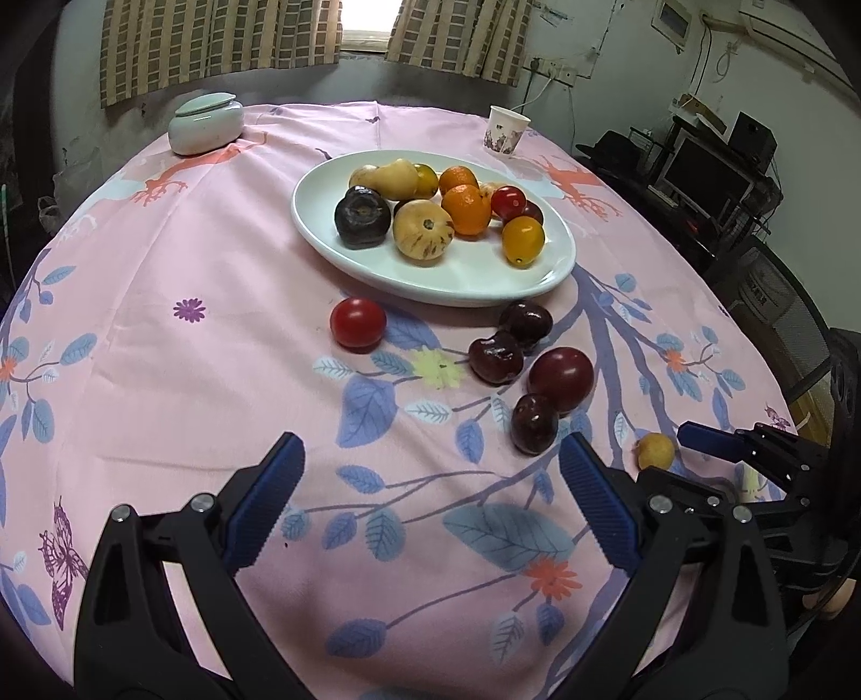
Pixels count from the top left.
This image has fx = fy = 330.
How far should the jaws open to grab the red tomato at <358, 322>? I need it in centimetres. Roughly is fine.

Probably around 3 centimetres.

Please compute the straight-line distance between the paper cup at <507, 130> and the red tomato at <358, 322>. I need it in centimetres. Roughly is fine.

Straight line: 47 centimetres.

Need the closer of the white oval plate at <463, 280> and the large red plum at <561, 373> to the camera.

the large red plum

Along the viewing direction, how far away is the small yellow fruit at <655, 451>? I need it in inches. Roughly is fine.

Looks like 6 inches.

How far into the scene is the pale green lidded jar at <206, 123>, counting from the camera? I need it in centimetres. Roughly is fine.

The camera is 33 centimetres from the pale green lidded jar at <206, 123>.

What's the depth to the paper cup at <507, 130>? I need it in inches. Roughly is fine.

Somewhere near 18 inches.

